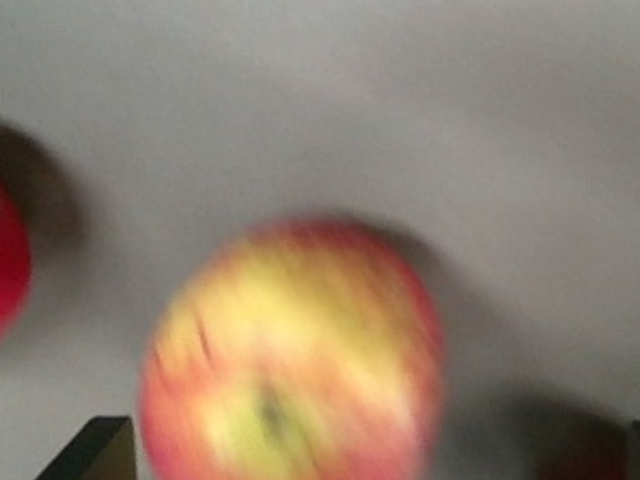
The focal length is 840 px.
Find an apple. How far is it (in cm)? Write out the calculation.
Location: (294, 384)
Edge pixels: (141, 387), (440, 387)
Apparent size = 440 - 141 = 299 px
True size ≈ 6.9 cm
Depth = focal length × true size / apparent size = 840 × 6.9 / 299 = 19.4 cm
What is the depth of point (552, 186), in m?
0.23
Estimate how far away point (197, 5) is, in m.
0.23
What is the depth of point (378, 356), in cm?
18.3
